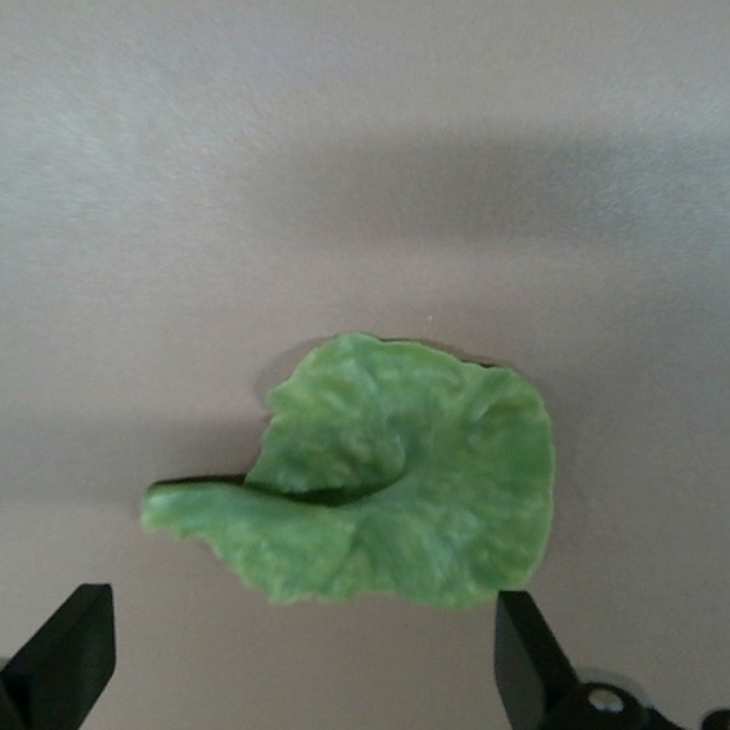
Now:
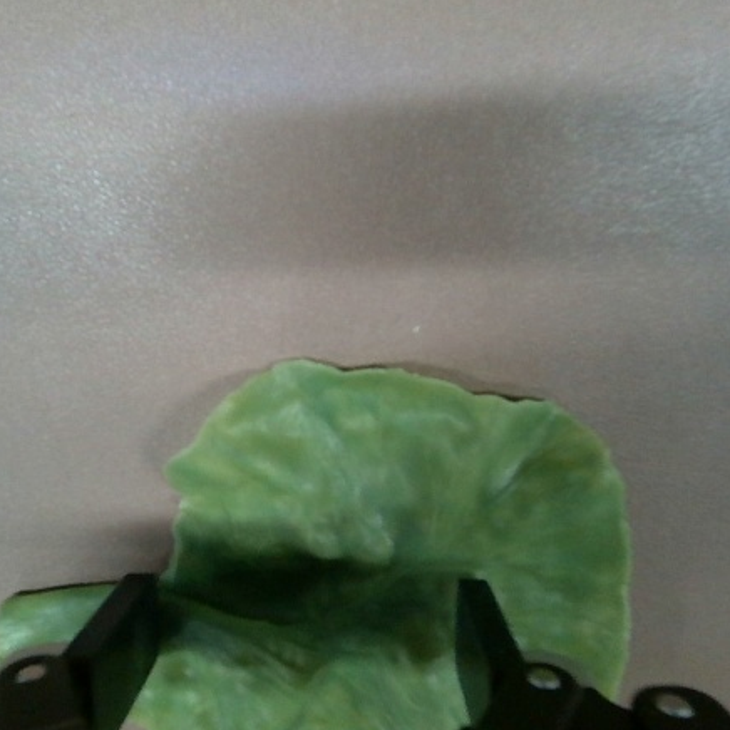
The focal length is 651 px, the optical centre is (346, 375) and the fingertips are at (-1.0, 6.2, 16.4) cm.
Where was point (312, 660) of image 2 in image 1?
[348, 529]
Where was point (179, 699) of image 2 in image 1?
[261, 557]
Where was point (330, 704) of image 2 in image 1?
[357, 564]
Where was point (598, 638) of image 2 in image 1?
[532, 520]
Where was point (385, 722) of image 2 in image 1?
[393, 576]
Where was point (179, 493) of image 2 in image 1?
[271, 412]
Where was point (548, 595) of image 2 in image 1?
[502, 493]
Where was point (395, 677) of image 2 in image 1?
[402, 540]
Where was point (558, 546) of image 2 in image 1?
[509, 460]
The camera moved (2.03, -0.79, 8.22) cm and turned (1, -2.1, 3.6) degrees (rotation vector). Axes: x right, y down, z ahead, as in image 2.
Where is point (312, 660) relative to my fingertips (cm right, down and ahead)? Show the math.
Match in image 1: (348, 529)
Lens distortion: small
Without the rotation = (348, 529) rotated by (-1, 2.1, -3.6) degrees = (382, 540)
Shift in y = 540 − 660 = -120 px
Pixels from centre = 540 − 375 = 165 px
Depth = (focal length × move down − pixels from centre × move ahead) ÷ shift = (651 × (-0.79) − 165 × 8.22) ÷ (-120) = (-514.29 − 1356.3) ÷ (-120) = -1870.59 ÷ (-120) = 15.6 cm
Right of the camera = (x − centre x) × depth ÷ focal length = (312 − 346) × 15.6 ÷ 651 = -0.8 cm
Down from the camera = (y − centre y) × depth ÷ focal length = (660 − 375) × 15.6 ÷ 651 = 6.8 cm
Offset = (right, down, depth) − fingertips = (-0.8, 6.8, 15.6) − (-1.0, 6.2, 16.4) = (0.2, 0.6, -0.8) cm
If I closed now, would that point be between the fingertips? yes
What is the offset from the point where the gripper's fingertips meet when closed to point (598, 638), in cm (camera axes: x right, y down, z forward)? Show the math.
Match in image 1: (532, 520)
Lens distortion: small
Without the rotation = (532, 520) rotated by (-1, 2.1, -3.6) degrees = (568, 521)
Shift in y = 521 − 638 = -117 px
Pixels from centre = 521 − 375 = 146 px
Depth = (focal length × move down − pixels from centre × move ahead) ÷ shift = (651 × (-0.79) − 146 × 8.22) ÷ (-117) = (-514.29 − 1200.12) ÷ (-117) = -1714.41 ÷ (-117) = 14.7 cm
Right of the camera = (x − centre x) × depth ÷ focal length = (598 − 346) × 14.7 ÷ 651 = 5.7 cm
Down from the camera = (y − centre y) × depth ÷ focal length = (638 − 375) × 14.7 ÷ 651 = 5.9 cm
Offset = (right, down, depth) − fingertips = (5.7, 5.9, 14.7) − (-1.0, 6.2, 16.4) = (6.7, -0.3, -1.7) cm
If I closed now, would that point be between the fingertips? no
